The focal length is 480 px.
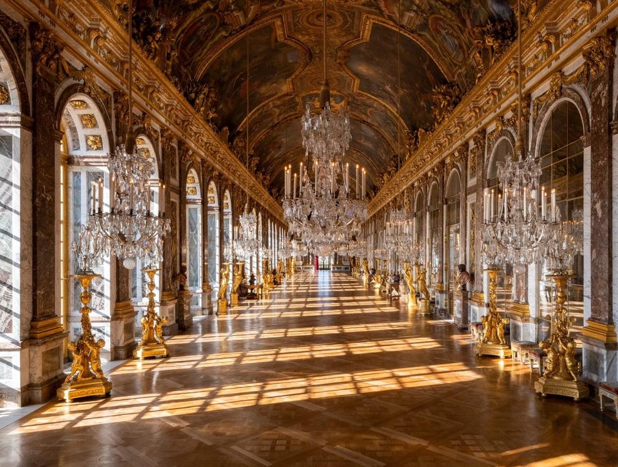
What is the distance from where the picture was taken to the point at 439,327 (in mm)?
12963

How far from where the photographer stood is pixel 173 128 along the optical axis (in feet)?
41.0

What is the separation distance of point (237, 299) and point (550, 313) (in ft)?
41.5

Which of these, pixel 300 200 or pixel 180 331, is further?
pixel 180 331

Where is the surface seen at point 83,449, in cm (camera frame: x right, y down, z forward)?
(-224, 216, 474)

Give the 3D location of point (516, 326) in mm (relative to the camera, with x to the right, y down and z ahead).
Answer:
(4152, 1873, 9357)

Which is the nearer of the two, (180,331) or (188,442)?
(188,442)

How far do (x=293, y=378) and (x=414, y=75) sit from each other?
40.8ft

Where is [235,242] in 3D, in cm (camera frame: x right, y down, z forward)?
(-266, 35, 1728)

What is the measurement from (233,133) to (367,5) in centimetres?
897

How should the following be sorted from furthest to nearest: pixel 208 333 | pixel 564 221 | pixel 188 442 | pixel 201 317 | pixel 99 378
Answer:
pixel 201 317
pixel 208 333
pixel 564 221
pixel 99 378
pixel 188 442

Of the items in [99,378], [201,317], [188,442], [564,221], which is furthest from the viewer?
[201,317]

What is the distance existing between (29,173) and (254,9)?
892 centimetres

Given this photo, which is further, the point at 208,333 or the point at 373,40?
the point at 373,40

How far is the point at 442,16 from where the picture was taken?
39.4ft

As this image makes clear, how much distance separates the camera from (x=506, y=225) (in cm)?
608

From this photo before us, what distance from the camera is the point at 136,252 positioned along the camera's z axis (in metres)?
6.57

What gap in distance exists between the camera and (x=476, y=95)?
11.5m

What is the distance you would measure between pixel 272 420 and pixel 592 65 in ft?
21.7

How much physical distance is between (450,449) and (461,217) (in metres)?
9.56

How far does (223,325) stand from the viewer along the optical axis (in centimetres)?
1353

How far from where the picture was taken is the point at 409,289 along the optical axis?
1893 cm

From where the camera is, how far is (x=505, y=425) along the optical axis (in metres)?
5.32
